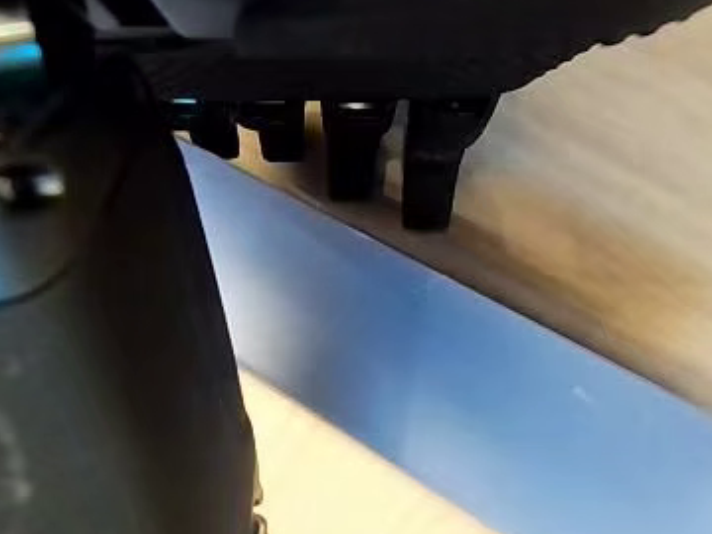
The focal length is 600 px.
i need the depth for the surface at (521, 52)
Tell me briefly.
It's 6.8cm away.
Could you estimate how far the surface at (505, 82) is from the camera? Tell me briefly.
Roughly 7.8cm from the viewpoint.
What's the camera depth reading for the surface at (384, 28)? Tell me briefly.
It's roughly 6.1cm from the lens.
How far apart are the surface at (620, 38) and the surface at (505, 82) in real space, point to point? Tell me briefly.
1.6cm or so.
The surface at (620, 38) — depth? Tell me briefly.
Roughly 6.5cm from the viewpoint.
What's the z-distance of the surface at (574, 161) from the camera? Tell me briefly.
13.6cm, roughly.
